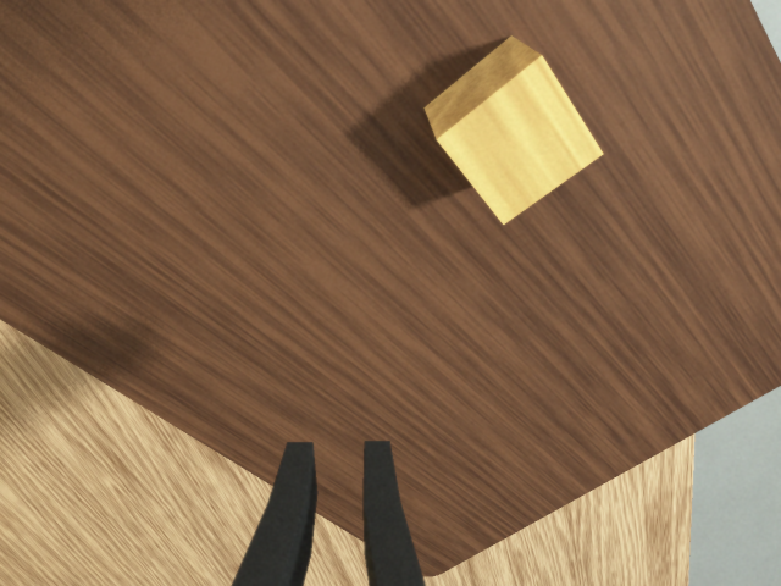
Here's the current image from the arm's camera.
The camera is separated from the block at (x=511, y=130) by 7 inches.
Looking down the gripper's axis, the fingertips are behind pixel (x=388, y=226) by 5 inches.
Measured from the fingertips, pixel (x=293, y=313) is 5 inches away.
